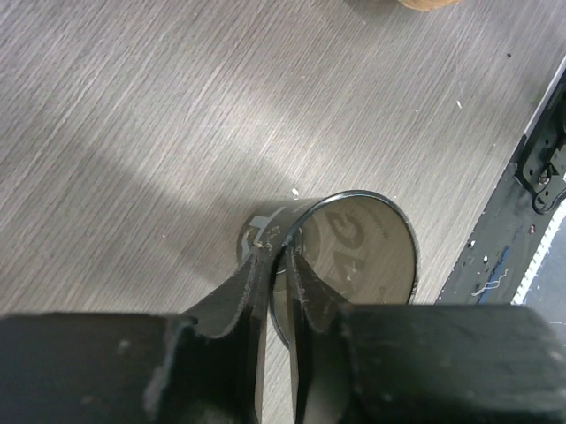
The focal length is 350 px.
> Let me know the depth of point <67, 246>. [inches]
7.7 inches.
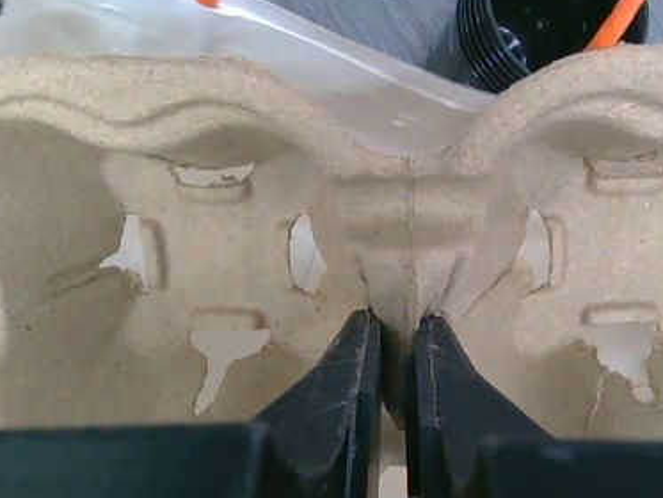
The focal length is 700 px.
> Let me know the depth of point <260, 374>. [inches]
7.2 inches.
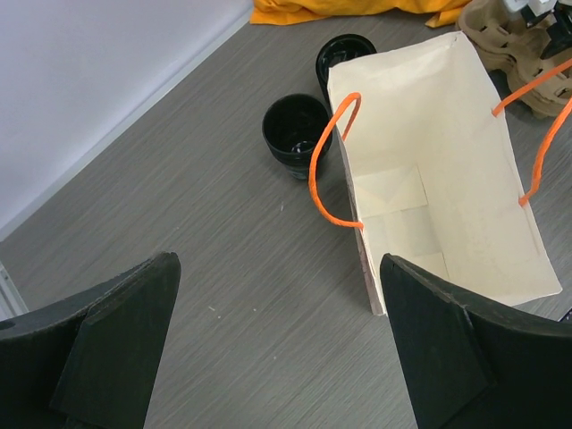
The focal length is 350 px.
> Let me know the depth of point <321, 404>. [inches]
18.5 inches.
